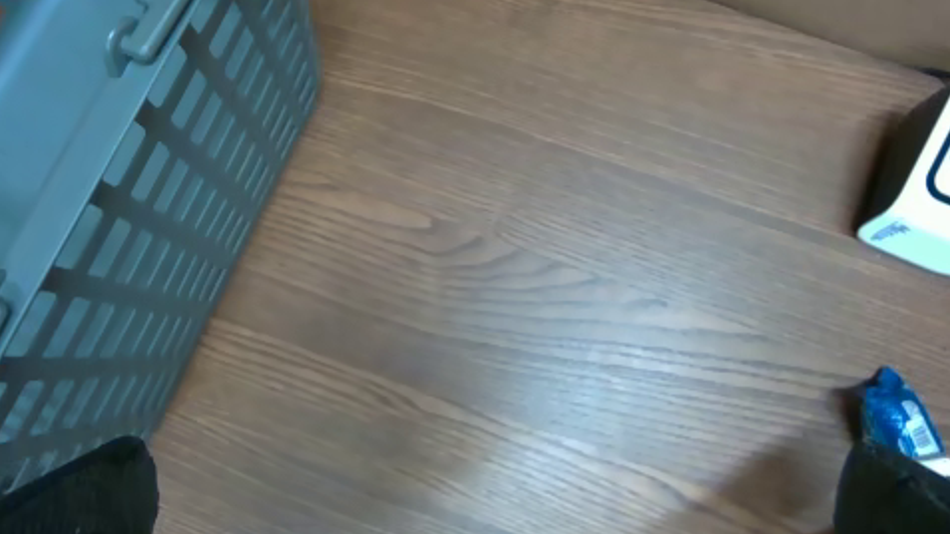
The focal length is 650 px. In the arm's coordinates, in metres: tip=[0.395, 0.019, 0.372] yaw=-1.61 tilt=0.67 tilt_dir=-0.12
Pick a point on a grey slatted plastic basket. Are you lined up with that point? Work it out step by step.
Grey slatted plastic basket: pixel (68, 148)
Where the gripper would land if lowered straight down: (449, 407)
Error right in the picture ≈ -0.132 m
Error up in the picture ≈ 0.088 m
Picture right, in the arm's axes = (cos(yaw), sin(yaw)) = (cos(-1.61), sin(-1.61)) = (-0.039, -0.999)
Picture up, in the arm's axes = (-sin(yaw), cos(yaw)) = (0.999, -0.039)
Move = error right * picture right + error up * picture up = -0.132 * (-0.039, -0.999) + 0.088 * (0.999, -0.039) = (0.093, 0.128) m
New position = tip + move = (0.395, 0.019) + (0.093, 0.128) = (0.488, 0.147) m
Length of the move = sqrt(0.093^2 + 0.128^2) = 0.158 m
Lined up (within 0.02 m)? 0.158 >= 0.02, so no
